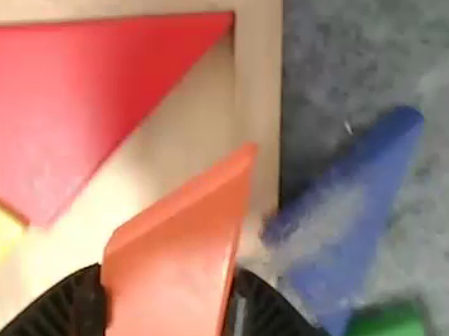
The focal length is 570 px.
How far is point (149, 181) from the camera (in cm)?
14.9
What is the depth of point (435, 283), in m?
0.167
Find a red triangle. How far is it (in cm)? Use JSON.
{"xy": [22, 107], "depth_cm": 13.3}
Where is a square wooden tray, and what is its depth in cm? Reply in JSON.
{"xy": [225, 102], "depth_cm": 13.7}
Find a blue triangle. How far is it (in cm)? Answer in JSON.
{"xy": [326, 274], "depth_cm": 15.6}
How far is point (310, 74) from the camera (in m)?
0.140
